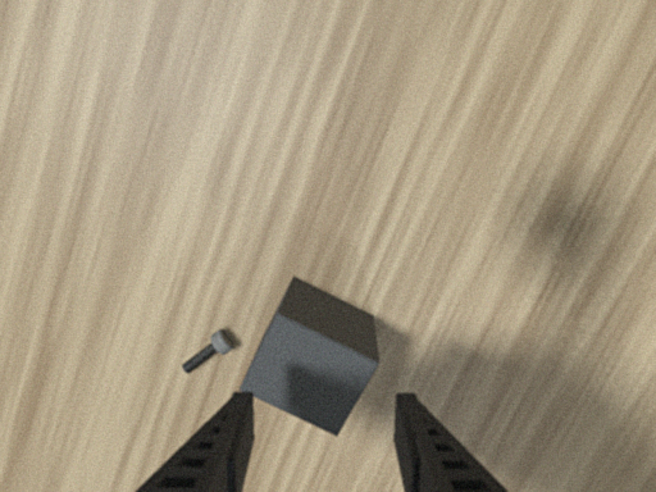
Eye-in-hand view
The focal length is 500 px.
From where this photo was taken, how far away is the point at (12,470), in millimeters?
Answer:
Approximately 265 mm.
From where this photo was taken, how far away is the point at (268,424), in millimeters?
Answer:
Approximately 252 mm.
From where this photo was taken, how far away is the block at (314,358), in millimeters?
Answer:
Approximately 186 mm.
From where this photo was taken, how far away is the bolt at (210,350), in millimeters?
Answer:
Approximately 235 mm.
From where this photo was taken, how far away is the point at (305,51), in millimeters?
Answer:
Approximately 213 mm.
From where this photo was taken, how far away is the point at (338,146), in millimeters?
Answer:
Approximately 221 mm.
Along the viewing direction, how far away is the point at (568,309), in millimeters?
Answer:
Approximately 232 mm.
